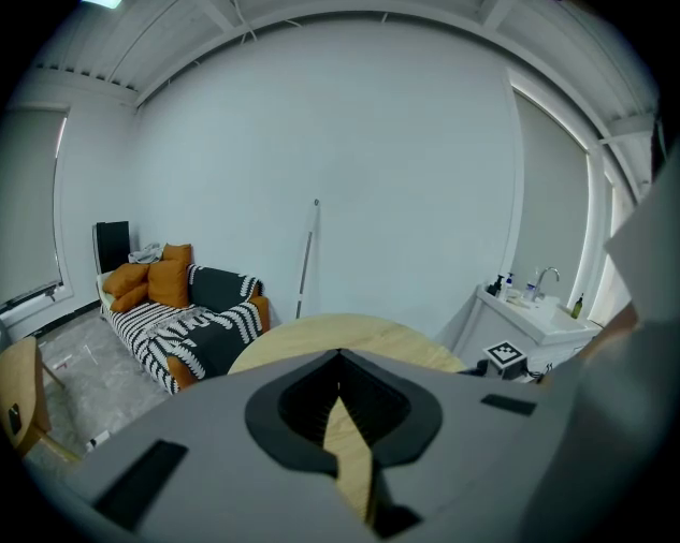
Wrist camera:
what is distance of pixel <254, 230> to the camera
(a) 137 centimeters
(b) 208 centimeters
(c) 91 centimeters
(c)
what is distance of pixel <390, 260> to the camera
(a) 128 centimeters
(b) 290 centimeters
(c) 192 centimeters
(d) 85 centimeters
(d)
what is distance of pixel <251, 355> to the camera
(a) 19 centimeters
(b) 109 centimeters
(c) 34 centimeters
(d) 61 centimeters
(c)
